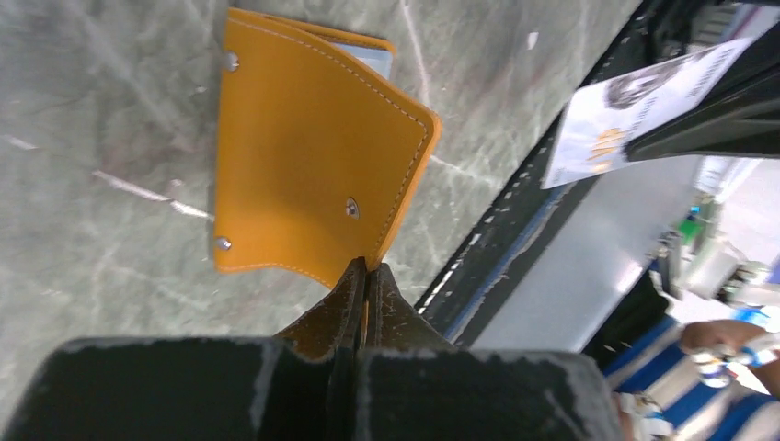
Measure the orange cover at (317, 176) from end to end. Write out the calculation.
Physical size ~ 10.2 cm
Edge pixels: (303, 273), (340, 31)
Size in pixels = sqrt((340 - 303)**2 + (273 - 31)**2) = 245 px
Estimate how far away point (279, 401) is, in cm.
3.6
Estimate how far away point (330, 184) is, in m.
0.14
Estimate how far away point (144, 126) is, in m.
0.13
